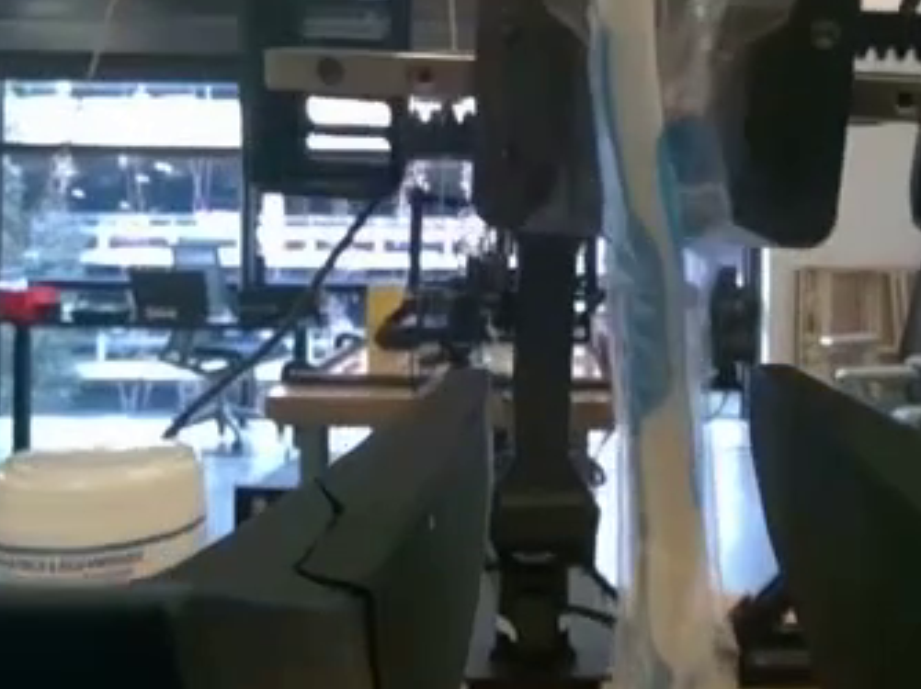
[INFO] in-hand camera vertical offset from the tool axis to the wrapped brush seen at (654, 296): Up: 0.5 inches
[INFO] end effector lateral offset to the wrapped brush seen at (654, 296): Right: 0.1 inches
